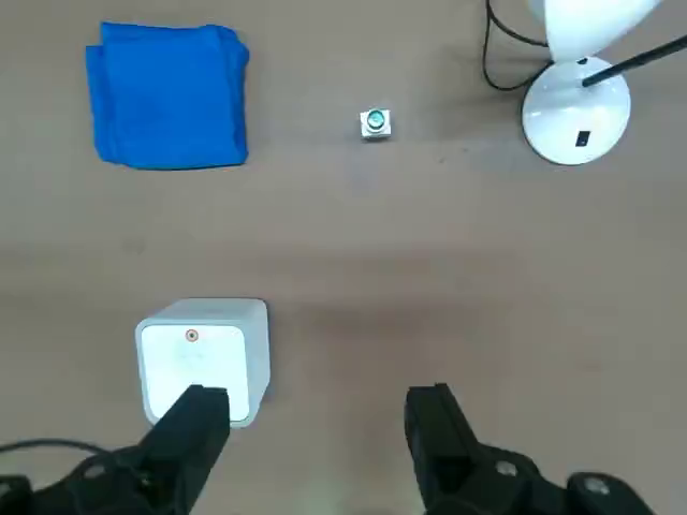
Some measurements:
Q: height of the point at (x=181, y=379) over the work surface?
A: It's 12.2 centimeters up.
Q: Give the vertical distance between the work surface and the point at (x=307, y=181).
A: Its height is 0.0 centimeters.
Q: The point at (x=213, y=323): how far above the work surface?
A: Its height is 11.9 centimeters.
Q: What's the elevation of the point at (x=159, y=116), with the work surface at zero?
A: It's 3.2 centimeters up.
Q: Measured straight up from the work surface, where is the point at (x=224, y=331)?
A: It's 12.1 centimeters up.
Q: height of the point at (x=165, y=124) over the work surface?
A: Its height is 3.1 centimeters.
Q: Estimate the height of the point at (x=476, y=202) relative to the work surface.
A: It's 0.0 centimeters up.
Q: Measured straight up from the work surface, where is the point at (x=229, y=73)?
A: Its height is 2.5 centimeters.
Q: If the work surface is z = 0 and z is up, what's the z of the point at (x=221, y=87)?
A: Its height is 3.0 centimeters.
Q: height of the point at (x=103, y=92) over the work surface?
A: It's 2.3 centimeters up.
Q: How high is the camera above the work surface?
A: It's 60.0 centimeters up.
